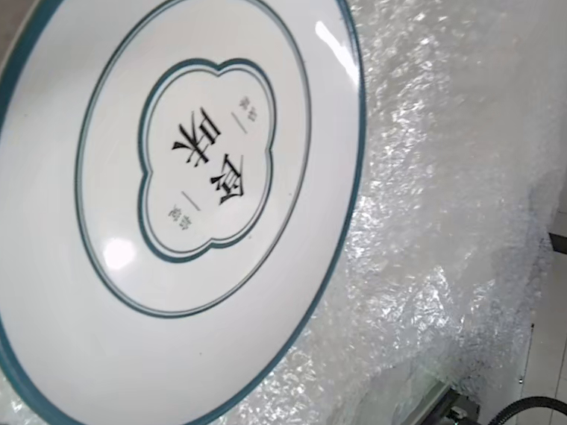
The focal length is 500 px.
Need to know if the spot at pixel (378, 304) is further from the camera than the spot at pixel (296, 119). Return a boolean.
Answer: true
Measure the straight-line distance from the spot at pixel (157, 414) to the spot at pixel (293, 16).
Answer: 155 millimeters
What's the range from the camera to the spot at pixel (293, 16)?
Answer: 195 millimeters
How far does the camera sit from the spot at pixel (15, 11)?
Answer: 115 millimeters
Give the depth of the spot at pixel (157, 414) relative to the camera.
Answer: 198 millimeters
